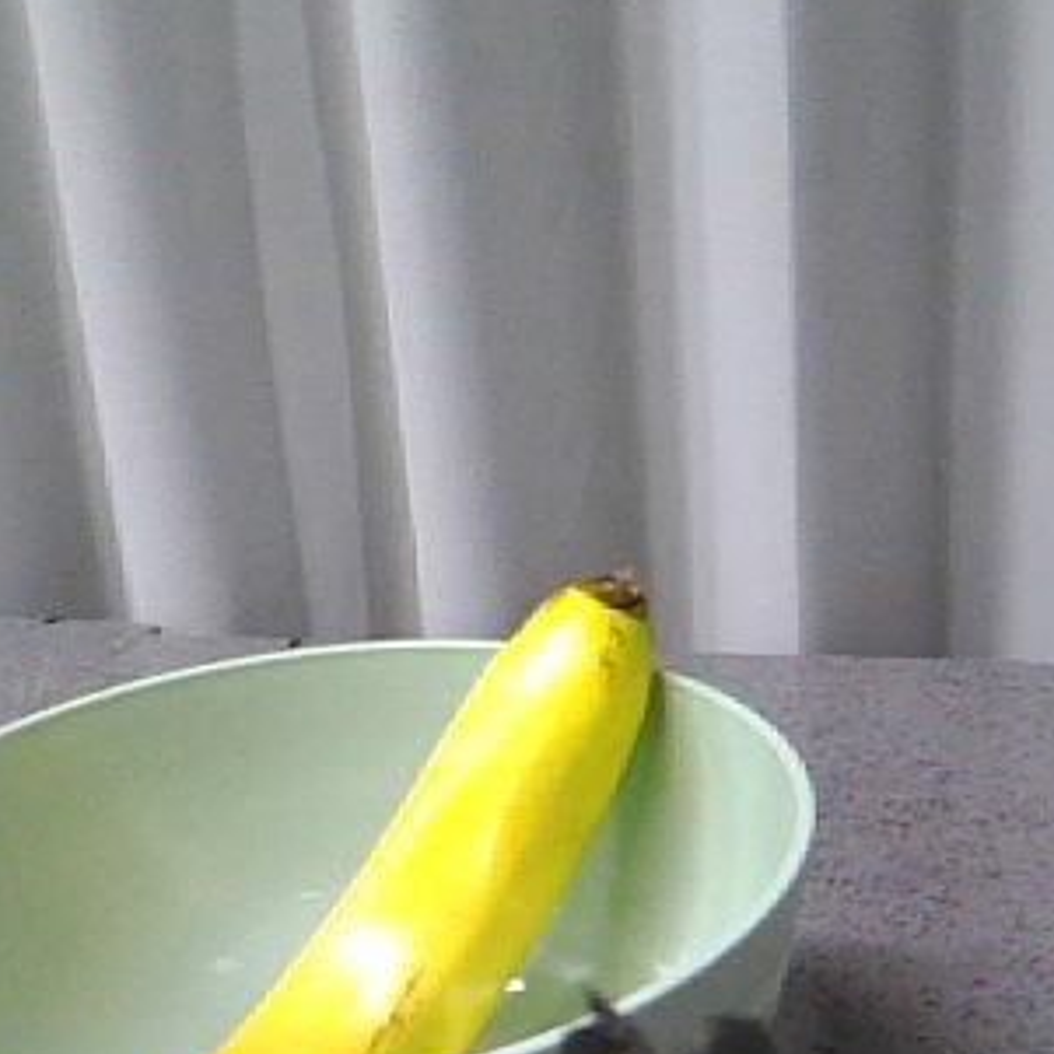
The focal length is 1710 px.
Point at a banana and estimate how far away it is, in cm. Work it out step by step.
Pixel: (400, 975)
Edges: (390, 828), (537, 935)
Apparent span = √((537 - 390)² + (935 - 828)²) = 182 px
Actual span ≈ 3.9 cm
Distance = focal length × actual span / apparent span = 1710 × 3.9 / 182 = 36.6 cm
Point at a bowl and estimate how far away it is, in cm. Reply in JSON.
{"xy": [43, 922], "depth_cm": 38.6}
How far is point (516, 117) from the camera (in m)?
0.666
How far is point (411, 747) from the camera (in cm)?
42.9
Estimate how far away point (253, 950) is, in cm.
41.8
